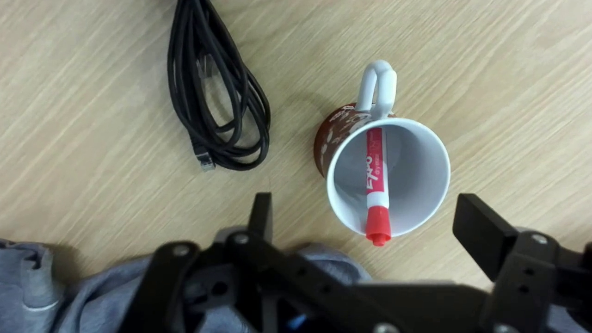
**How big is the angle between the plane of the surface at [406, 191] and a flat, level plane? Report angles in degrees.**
87°.

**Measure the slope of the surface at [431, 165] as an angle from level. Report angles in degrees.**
85°.

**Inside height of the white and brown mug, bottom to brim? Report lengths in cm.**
8.7 cm.

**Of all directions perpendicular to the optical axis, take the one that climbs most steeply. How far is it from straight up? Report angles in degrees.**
71°.

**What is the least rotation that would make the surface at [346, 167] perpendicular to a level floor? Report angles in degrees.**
85°.

